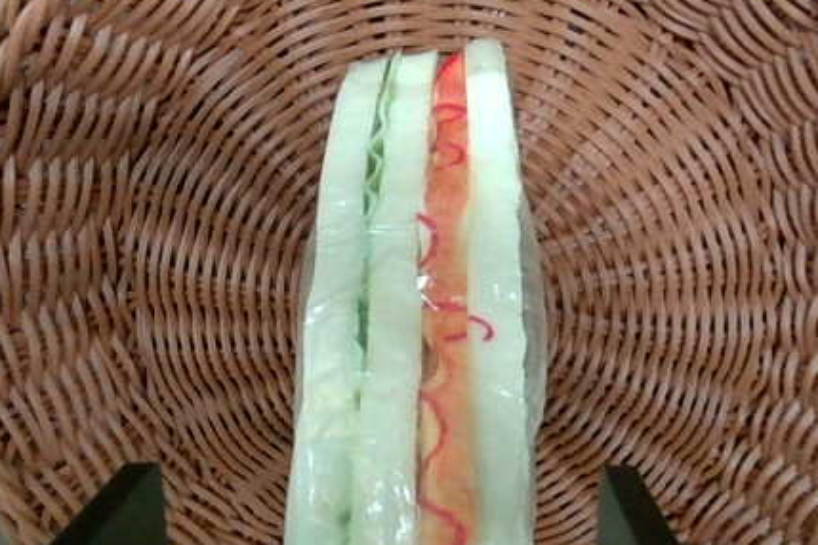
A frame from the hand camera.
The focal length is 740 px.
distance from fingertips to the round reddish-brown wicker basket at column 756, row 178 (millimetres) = 148
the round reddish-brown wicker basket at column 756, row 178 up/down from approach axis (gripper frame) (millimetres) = up 60
